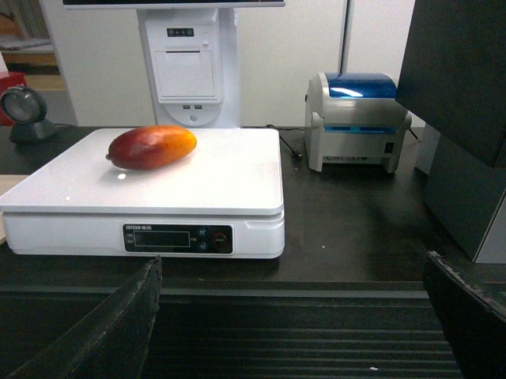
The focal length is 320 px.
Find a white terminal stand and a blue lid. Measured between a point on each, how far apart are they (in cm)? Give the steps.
White terminal stand: pixel (188, 43), depth ≈ 57.1 cm
Blue lid: pixel (376, 88), depth ≈ 58.1 cm
Gap across the image ≈ 35.0 cm
Depth gap = 58.1 − 57.1 = 1.0 cm
Distance = √(gap across the image² + depth gap²) = √(35.0² + 1.0²) = 35.0 cm
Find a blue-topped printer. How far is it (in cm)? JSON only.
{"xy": [357, 124], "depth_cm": 58.8}
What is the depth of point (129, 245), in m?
0.39
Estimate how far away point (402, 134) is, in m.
0.60
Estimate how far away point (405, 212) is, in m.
0.52
